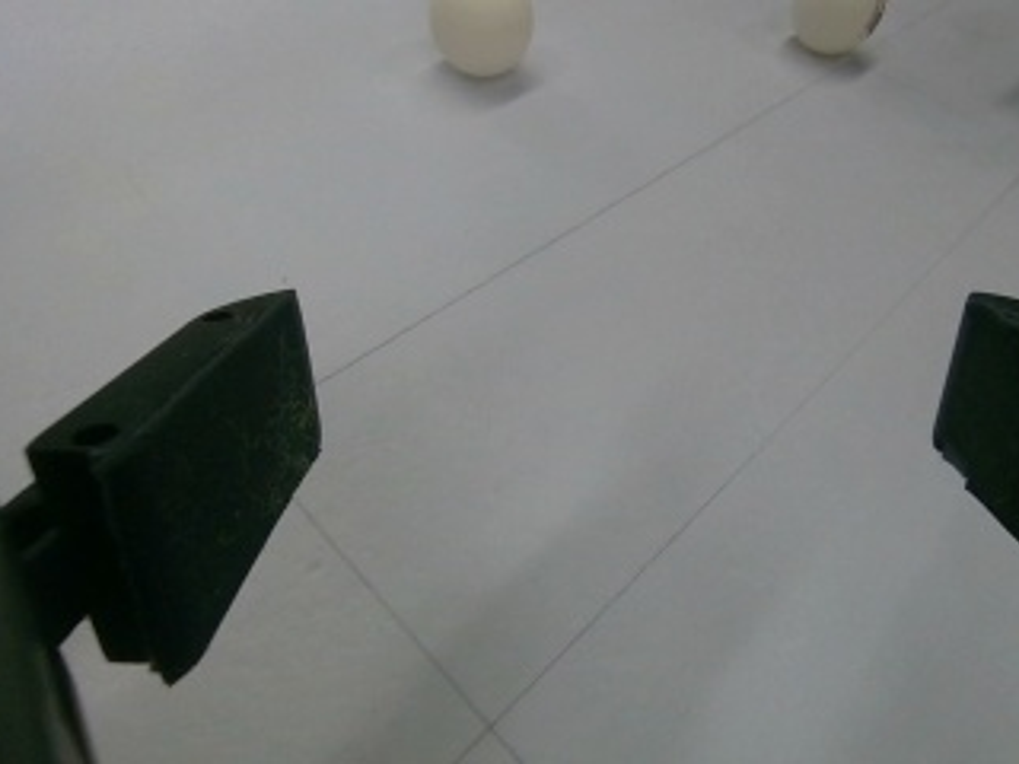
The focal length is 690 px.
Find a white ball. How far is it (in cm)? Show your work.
Pixel: (485, 33)
Opposite edges: (434, 38), (530, 38)
Span in the image = 530 − 434 = 96 px
True span ≈ 3.6 cm
Depth = focal length × true span ÷ span in the image = 690 × 3.6 ÷ 96 = 25.9 cm
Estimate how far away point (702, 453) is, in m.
0.176
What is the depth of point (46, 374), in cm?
16.9
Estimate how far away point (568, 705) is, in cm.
13.5
